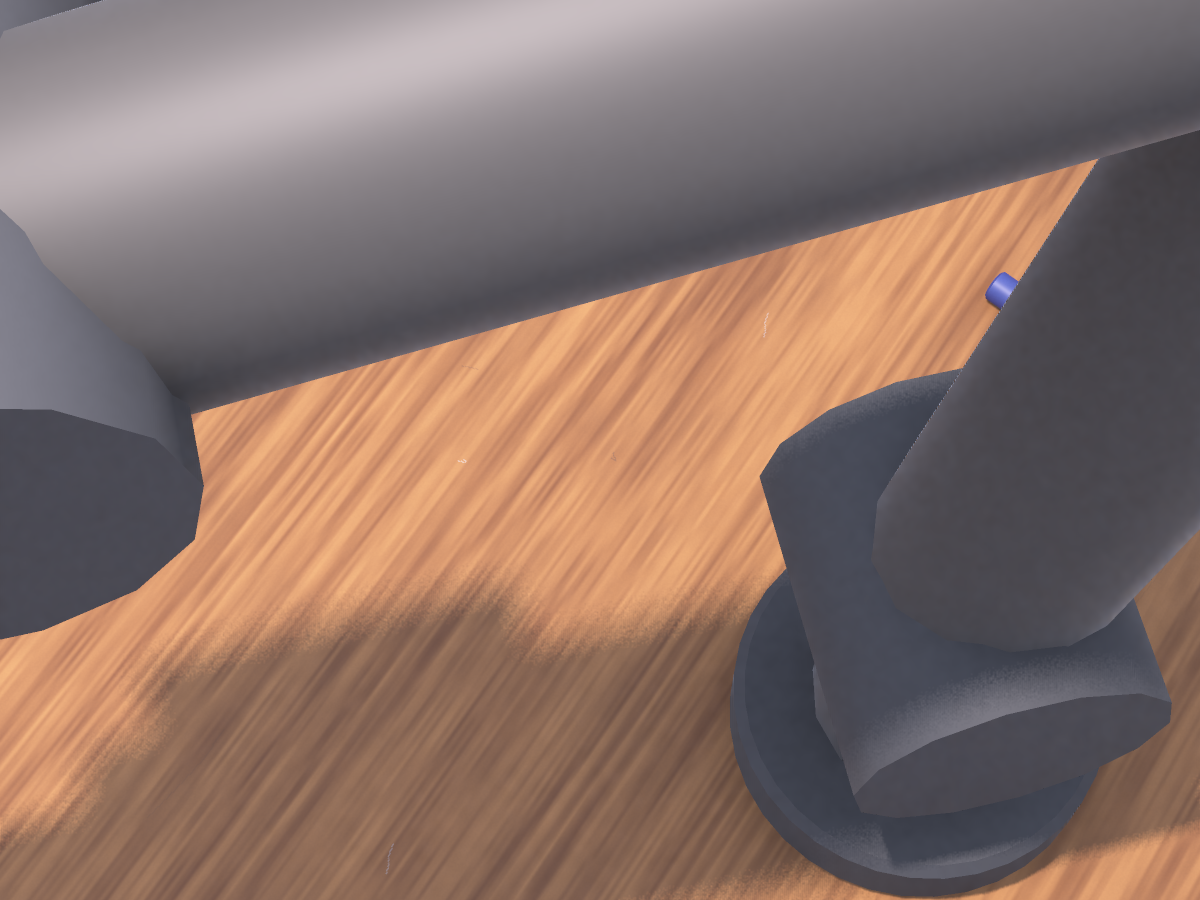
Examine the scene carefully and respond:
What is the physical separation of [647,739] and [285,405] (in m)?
0.21

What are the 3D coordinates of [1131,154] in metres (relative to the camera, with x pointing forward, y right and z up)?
(0.538, 0.127, 0.071)

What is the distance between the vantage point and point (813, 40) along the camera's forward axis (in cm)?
40.1

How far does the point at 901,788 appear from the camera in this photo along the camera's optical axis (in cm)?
74.3

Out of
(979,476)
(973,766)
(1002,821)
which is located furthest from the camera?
(1002,821)

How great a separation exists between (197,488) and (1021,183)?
62.8 centimetres

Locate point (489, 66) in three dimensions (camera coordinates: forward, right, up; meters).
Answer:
(0.404, -0.020, 0.069)

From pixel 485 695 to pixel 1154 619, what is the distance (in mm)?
271

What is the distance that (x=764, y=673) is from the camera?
33.82 inches

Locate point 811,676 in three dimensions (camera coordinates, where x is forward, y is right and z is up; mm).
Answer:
(858, 81, -87)

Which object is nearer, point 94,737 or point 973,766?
point 973,766

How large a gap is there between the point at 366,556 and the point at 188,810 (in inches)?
4.90

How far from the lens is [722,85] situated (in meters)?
0.40

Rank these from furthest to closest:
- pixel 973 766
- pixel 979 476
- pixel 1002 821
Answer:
pixel 1002 821, pixel 973 766, pixel 979 476

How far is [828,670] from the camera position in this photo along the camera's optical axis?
0.75 meters

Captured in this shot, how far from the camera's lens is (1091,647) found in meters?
0.71

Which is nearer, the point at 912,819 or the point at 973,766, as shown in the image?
the point at 973,766

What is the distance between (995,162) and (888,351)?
0.54 metres

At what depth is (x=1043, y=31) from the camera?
1.320 feet

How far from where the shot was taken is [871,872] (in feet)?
2.74

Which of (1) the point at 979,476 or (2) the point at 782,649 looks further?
(2) the point at 782,649

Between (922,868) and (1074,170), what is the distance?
0.34 meters

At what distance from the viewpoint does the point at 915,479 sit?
2.259 feet
